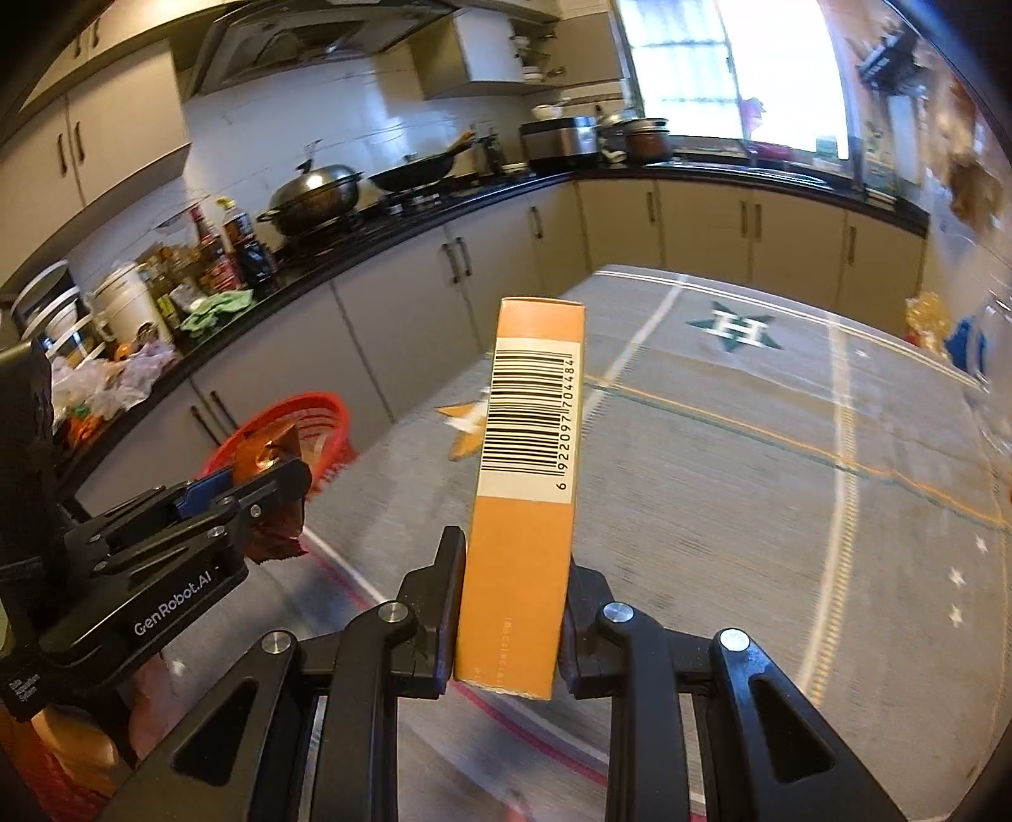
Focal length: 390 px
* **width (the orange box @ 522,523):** 0.022 m.
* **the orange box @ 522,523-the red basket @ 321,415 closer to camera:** The orange box.
